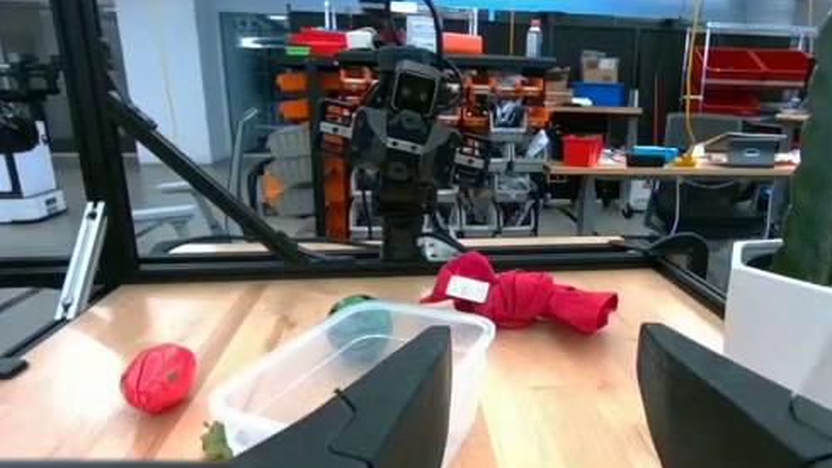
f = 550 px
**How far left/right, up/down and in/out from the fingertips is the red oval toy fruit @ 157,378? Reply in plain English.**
Should be 26.3 cm to the left, 17.8 cm down and 25.7 cm forward.

